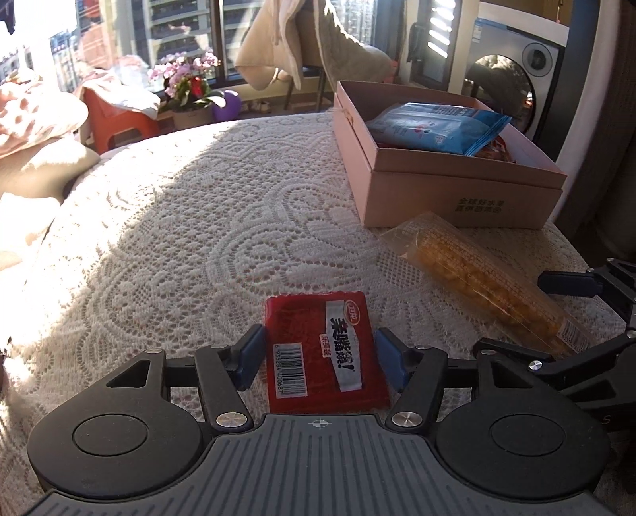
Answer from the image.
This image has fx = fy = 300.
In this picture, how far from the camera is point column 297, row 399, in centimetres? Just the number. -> 12.2
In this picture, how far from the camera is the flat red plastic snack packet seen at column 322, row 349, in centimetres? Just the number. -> 13.4
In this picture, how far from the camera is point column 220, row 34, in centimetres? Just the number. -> 144.8
